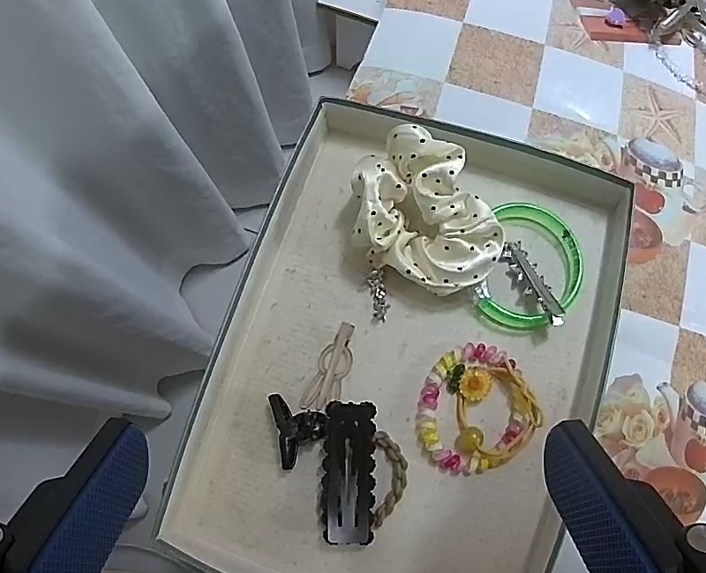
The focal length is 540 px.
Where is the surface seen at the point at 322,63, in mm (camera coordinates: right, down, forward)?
(-59, -440, 1016)

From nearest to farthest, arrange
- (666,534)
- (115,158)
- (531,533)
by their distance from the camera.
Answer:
(666,534) → (531,533) → (115,158)

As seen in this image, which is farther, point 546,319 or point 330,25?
point 330,25

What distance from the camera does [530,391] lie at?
0.997 ft

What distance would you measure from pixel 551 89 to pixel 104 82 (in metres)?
0.396

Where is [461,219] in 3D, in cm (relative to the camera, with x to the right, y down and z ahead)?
(6.2, -3.8, 30.5)

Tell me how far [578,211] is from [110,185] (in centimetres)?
49.9

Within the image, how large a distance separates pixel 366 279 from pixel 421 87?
0.496 ft

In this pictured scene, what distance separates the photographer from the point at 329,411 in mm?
297

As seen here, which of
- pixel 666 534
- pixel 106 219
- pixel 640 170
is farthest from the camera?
pixel 106 219

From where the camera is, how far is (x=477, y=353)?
1.012 ft

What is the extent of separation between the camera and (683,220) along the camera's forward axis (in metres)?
0.334

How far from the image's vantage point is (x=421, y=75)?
0.377m

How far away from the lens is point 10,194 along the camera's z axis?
387mm

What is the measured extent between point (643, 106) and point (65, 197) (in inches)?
22.19

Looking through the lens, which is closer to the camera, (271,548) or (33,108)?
(271,548)

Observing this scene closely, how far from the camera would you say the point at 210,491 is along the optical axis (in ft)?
1.004

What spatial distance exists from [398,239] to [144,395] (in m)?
0.626

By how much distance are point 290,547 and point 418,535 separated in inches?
2.94

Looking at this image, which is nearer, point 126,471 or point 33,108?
point 126,471

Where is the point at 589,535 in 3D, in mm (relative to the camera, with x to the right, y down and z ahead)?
(44, 46, 87)

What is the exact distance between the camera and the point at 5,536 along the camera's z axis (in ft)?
0.223

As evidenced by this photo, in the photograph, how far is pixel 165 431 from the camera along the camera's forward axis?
2.877 feet
